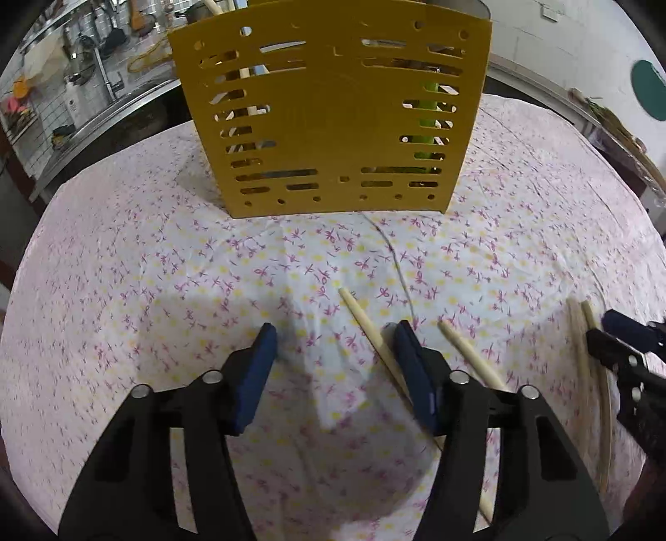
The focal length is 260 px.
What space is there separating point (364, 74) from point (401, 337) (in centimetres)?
11.8

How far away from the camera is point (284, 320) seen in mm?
123

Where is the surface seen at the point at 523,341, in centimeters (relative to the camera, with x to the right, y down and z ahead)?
(10.5, 4.2, 10.8)

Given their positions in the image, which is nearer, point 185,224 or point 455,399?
point 455,399

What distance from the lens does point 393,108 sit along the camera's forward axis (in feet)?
0.340

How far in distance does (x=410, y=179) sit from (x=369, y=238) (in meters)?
0.042

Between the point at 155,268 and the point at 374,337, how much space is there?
141 mm

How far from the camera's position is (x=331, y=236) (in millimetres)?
149

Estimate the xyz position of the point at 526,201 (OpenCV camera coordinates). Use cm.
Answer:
(16.2, -5.4, 16.5)

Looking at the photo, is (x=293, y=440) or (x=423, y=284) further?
(x=423, y=284)

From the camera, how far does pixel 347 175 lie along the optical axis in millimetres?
137

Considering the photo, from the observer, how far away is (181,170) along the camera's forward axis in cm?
19.6

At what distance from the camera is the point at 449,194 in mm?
148

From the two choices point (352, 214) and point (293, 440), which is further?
point (352, 214)

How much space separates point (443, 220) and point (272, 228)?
0.109m

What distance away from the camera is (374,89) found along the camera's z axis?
0.095 m

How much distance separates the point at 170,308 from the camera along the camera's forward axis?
12.6cm

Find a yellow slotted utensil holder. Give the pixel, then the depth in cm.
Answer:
[328,112], 10.6 cm
